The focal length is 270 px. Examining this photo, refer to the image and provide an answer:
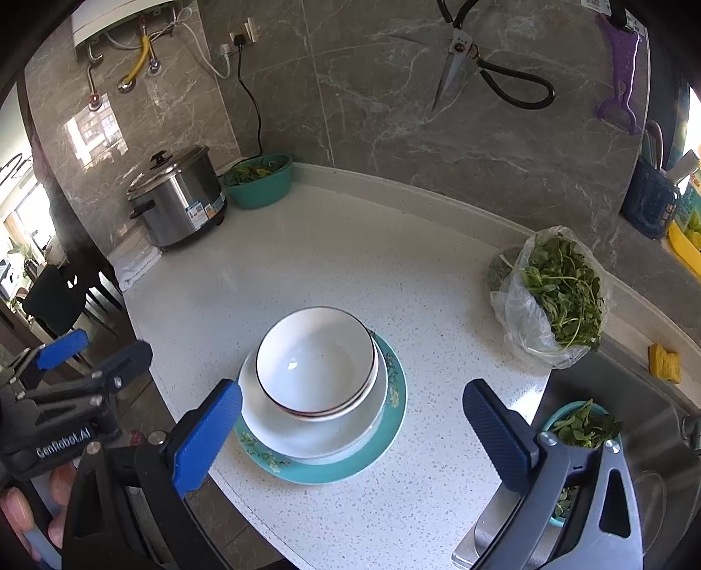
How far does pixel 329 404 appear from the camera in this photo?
8.97 inches

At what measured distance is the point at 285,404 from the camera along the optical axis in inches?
8.42

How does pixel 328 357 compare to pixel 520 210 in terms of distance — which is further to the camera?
pixel 520 210

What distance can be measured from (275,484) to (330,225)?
45.5 centimetres

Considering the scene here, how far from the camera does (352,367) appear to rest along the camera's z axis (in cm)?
25.3

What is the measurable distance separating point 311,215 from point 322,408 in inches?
17.44

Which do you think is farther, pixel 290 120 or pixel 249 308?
pixel 290 120

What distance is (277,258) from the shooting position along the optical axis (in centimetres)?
48.4

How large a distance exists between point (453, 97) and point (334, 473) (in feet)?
1.679

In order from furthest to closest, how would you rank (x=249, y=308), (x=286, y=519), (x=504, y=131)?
1. (x=249, y=308)
2. (x=504, y=131)
3. (x=286, y=519)

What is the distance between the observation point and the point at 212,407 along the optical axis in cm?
8.1

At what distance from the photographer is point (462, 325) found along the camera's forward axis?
33.3cm

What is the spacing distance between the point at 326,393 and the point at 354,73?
0.528m

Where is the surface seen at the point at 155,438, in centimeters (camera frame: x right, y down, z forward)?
(-6.1, 4.2, 6.0)

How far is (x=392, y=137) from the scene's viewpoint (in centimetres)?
43.1

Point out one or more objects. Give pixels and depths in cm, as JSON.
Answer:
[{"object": "rice cooker", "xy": [178, 197], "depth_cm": 49.5}, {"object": "countertop", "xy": [341, 263], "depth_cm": 44.2}, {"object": "white plate", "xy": [306, 432], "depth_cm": 22.3}, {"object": "teal plate", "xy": [385, 447], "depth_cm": 21.8}]

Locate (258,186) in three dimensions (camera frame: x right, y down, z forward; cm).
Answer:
(-22.0, -28.2, 58.1)

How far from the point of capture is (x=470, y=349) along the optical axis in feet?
1.019
